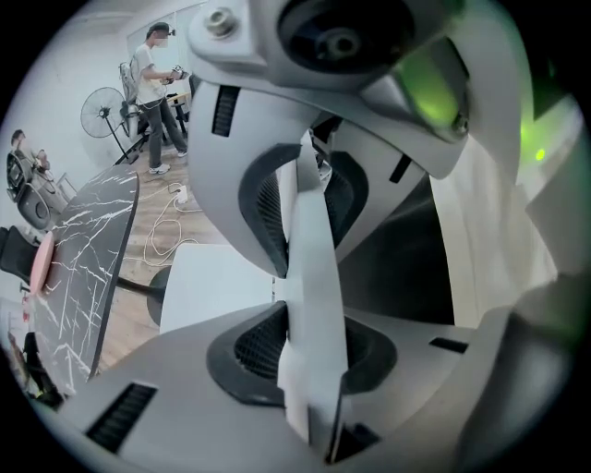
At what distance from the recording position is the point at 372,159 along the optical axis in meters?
0.087

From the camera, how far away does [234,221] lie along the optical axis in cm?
9.3

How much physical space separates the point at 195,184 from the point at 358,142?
0.128 m

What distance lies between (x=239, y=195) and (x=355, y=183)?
3.18 inches

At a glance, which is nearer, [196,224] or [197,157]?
[197,157]

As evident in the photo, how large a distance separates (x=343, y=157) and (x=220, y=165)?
8.9 centimetres

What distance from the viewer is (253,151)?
0.088m

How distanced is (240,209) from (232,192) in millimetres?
14

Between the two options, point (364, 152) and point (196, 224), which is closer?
point (364, 152)

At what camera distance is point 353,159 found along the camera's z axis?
88mm

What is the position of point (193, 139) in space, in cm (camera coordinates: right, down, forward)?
(-8.5, -8.0, 8.6)

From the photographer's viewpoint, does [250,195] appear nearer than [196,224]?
Yes

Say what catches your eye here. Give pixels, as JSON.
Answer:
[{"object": "thin white backrest", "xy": [319, 388]}]

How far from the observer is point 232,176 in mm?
90

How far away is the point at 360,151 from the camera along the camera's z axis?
8.7 centimetres

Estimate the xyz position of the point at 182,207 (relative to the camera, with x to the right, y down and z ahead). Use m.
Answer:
(-1.007, -0.252, 1.017)

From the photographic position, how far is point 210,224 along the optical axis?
0.986 metres

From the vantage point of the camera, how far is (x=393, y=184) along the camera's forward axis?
8.9 cm
